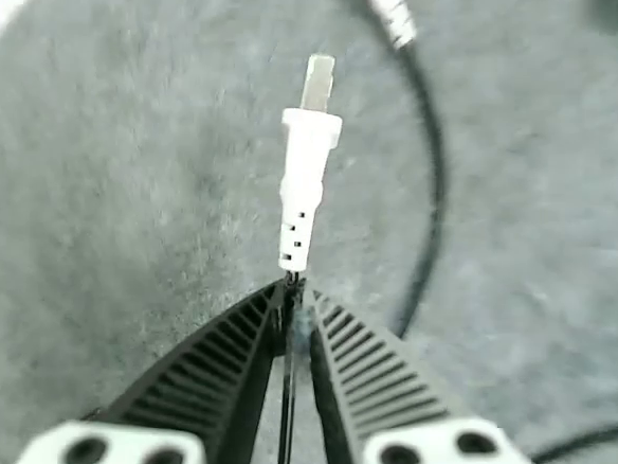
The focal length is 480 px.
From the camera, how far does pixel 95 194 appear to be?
23.9 centimetres

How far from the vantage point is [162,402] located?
0.284ft

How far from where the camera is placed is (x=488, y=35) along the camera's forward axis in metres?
0.186

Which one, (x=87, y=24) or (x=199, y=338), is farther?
(x=87, y=24)

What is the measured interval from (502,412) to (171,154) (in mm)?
183

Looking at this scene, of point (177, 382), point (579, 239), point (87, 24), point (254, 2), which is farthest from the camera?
point (87, 24)

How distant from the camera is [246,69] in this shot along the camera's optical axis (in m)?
0.214

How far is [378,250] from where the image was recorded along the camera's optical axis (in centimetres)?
20.3

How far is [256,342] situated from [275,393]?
0.123 metres

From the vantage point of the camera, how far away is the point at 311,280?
0.212 meters

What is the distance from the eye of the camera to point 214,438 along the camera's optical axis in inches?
3.15

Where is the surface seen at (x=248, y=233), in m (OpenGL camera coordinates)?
(-0.028, -0.001, -0.218)

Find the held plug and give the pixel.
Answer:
(309, 173)

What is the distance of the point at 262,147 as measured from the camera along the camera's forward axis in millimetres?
214

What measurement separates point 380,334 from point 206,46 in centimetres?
16.8

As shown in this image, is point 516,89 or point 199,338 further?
point 516,89

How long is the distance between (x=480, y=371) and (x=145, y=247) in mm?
162

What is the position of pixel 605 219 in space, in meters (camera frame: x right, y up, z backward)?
(0.111, 0.005, -0.179)
